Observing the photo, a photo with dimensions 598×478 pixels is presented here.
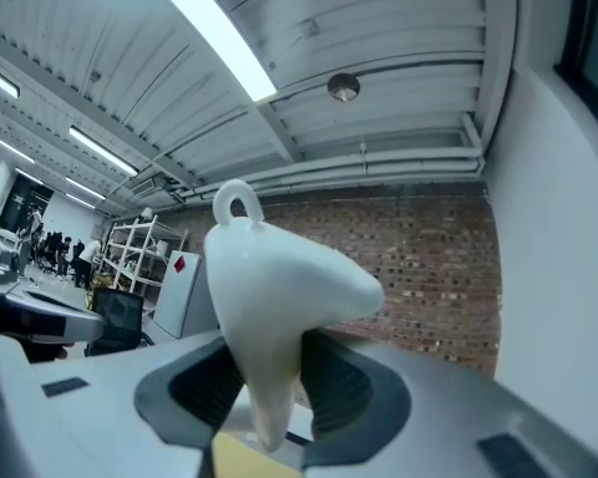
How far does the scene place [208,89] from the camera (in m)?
1.277

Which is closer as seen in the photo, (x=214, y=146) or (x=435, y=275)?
(x=435, y=275)

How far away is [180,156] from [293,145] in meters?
1.720

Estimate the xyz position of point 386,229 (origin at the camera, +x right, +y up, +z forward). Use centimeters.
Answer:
(78.6, 8.1, 162.6)

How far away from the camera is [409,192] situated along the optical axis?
165.1cm

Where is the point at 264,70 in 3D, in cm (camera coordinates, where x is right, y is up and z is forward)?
(-17.7, 101.3, 88.0)

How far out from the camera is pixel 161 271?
267.2 cm

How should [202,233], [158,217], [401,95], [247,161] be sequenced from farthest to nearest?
[158,217], [202,233], [247,161], [401,95]

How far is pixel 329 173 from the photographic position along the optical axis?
1.710m

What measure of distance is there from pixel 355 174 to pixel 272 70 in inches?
43.95

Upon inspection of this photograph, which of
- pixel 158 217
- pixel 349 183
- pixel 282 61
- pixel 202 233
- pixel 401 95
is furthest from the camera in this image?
pixel 158 217

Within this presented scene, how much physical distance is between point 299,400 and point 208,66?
291.0 cm

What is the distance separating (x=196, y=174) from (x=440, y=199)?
10.699 feet

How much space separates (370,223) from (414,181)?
600 millimetres

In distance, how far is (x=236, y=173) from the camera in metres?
2.557

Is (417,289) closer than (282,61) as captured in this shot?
No

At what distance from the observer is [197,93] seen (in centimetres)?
132.2

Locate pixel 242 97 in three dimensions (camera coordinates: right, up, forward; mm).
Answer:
(-429, 1143, 1245)

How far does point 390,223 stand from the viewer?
1632 mm

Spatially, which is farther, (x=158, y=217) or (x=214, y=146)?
(x=158, y=217)

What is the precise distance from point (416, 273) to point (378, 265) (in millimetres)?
319

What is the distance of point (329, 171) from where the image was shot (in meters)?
1.704

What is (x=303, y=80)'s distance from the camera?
1198 millimetres
